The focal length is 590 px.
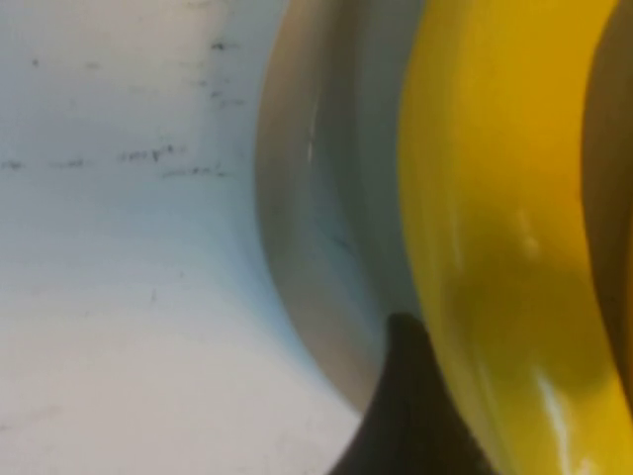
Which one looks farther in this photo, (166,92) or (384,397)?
(166,92)

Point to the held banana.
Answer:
[495, 219]

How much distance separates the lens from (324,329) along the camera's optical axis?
17.8 centimetres

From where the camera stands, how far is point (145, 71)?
166mm

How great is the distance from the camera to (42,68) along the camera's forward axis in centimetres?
16.7

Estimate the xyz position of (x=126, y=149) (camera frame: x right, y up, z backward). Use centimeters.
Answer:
(-5.2, 2.7, -17.1)

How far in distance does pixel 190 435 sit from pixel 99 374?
35 mm

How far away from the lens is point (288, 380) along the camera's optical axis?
187mm

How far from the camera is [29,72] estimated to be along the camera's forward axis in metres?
0.167

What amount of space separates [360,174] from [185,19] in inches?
2.50

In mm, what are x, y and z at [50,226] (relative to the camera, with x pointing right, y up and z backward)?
(-76, 5, -178)

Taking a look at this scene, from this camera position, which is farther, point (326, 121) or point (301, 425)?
point (301, 425)

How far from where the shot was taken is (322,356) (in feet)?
0.592

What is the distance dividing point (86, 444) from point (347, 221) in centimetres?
11.3

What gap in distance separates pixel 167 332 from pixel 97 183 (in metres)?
0.049

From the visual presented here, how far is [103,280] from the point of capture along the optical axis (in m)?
0.181

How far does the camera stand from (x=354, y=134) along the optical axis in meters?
0.164

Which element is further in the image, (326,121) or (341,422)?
(341,422)
